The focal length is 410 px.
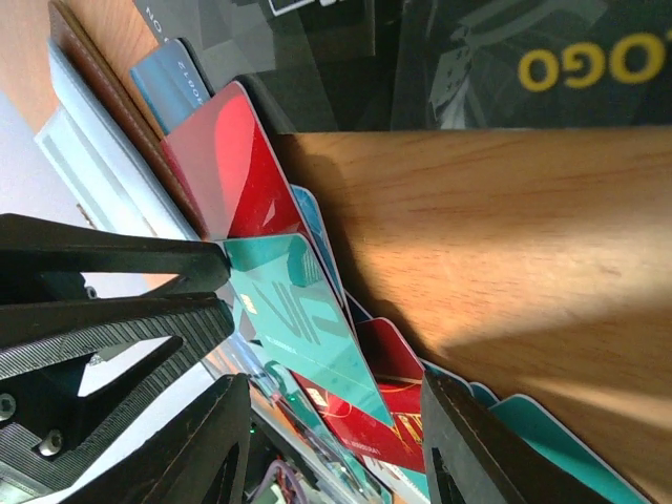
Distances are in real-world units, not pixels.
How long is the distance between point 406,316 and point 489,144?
5.1 centimetres

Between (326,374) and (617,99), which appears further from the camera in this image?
(326,374)

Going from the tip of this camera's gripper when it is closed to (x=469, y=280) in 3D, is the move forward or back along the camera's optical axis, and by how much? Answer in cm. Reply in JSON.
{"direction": "back", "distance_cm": 2.5}

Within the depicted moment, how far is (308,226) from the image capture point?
9.0 centimetres

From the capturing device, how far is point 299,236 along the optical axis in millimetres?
95

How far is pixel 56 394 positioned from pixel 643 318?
15.3cm

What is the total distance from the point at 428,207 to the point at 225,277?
4.10 inches

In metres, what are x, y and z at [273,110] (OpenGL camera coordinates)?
(-0.012, 0.027, -0.080)

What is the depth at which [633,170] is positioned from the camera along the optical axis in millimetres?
41

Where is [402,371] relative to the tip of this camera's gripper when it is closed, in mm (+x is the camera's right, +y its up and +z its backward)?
(16, 4, -5)

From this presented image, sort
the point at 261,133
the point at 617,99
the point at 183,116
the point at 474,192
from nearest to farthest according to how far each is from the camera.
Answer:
the point at 617,99
the point at 474,192
the point at 261,133
the point at 183,116

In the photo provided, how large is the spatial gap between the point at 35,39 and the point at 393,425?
257 millimetres

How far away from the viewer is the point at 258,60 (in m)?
0.074

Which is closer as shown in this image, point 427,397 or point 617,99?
point 617,99

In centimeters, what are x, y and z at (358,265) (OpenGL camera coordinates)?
(0.6, -0.4, -9.7)

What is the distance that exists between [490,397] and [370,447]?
0.073 m

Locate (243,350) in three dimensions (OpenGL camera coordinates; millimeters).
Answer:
(-64, -72, -292)

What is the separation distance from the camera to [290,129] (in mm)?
80

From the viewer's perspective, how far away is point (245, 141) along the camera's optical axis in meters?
0.091

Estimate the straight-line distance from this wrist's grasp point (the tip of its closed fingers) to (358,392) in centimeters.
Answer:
2.3

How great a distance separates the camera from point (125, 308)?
116mm

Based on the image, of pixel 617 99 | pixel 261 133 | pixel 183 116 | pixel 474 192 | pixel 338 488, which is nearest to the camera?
pixel 617 99

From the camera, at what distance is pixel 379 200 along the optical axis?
0.249 ft

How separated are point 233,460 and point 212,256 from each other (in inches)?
2.97

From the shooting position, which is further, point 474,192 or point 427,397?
point 427,397

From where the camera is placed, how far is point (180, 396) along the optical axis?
0.789m

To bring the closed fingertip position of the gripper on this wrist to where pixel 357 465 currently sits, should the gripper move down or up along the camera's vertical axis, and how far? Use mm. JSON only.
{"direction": "down", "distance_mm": 90}
